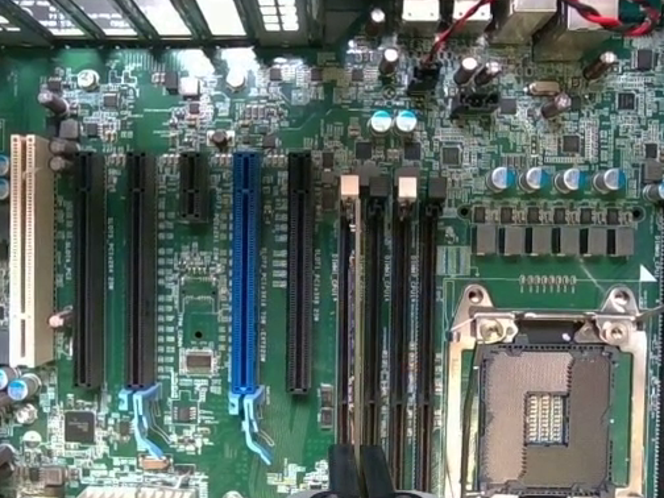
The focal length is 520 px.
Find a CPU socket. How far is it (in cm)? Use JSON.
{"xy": [547, 415], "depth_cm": 19.9}
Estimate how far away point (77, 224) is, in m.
0.20
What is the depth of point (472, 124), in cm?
20.0
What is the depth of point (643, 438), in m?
0.20
